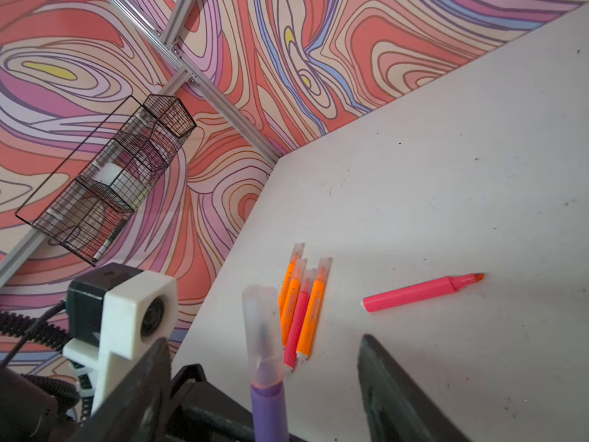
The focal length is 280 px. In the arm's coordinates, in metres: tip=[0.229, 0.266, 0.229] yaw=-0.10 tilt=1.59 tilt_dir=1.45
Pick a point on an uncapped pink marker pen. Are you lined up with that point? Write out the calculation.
Uncapped pink marker pen: pixel (421, 293)
Going straight down, the gripper lands: below the image
Offset right in the image: about 0.029 m
Offset up in the image: about 0.149 m
Image right, in the arm's axes = (cos(yaw), sin(yaw)) = (cos(-0.10), sin(-0.10)) = (0.995, -0.100)
Image up, in the arm's axes = (-sin(yaw), cos(yaw)) = (0.100, 0.995)
Move = offset right * image right + offset up * image up = 0.029 * (0.995, -0.100) + 0.149 * (0.100, 0.995) = (0.044, 0.145) m
Goal = tip + move = (0.229, 0.266) + (0.044, 0.145) = (0.273, 0.411) m
Length of the move = sqrt(0.044^2 + 0.145^2) = 0.152 m
Lined up (within 0.02 m)? 0.152 >= 0.02, so no
